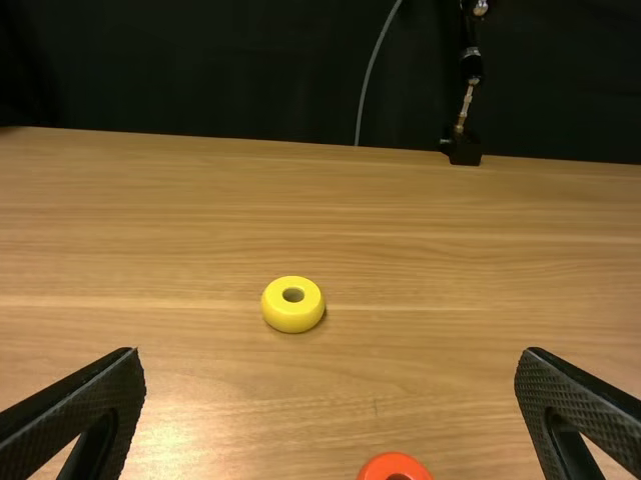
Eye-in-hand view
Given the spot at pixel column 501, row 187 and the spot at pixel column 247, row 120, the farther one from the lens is the spot at pixel column 247, row 120.
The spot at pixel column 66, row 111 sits 0.631 m from the camera.
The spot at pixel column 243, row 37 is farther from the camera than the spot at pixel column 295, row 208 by 0.145 m.
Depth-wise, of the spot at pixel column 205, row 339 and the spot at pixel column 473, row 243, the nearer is the spot at pixel column 205, row 339.
